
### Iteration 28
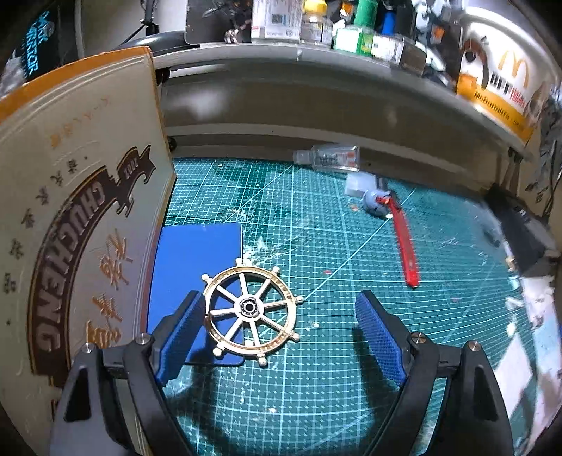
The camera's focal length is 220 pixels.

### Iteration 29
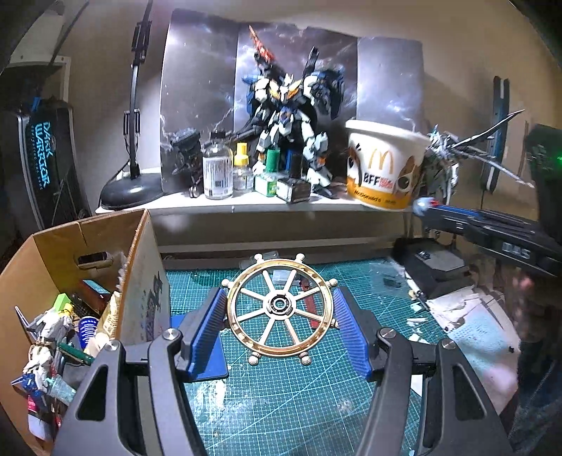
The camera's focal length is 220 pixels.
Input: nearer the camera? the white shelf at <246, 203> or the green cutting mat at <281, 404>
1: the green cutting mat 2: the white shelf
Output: 1
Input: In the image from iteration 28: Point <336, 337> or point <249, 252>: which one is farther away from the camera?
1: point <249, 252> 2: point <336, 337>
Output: 1
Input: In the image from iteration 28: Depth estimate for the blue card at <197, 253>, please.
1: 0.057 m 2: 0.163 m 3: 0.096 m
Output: 2
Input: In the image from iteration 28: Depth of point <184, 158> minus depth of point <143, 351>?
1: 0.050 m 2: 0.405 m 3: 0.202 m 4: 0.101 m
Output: 3
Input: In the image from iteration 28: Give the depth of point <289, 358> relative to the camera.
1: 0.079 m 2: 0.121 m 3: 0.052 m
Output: 2
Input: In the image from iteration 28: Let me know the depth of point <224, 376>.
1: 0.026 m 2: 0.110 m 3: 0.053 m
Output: 2
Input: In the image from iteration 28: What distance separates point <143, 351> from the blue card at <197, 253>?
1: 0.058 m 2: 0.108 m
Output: 2
